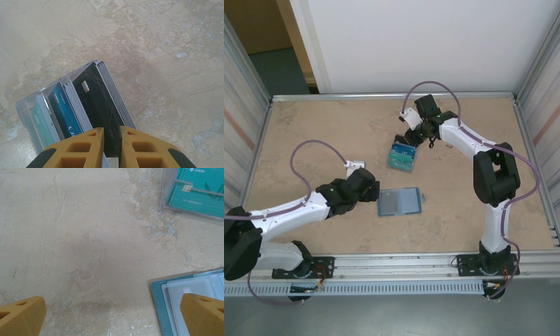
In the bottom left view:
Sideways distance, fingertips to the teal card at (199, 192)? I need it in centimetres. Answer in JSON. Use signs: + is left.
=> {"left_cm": -11.8}
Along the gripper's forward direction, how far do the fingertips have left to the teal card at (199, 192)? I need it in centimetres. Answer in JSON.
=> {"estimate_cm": 12.9}
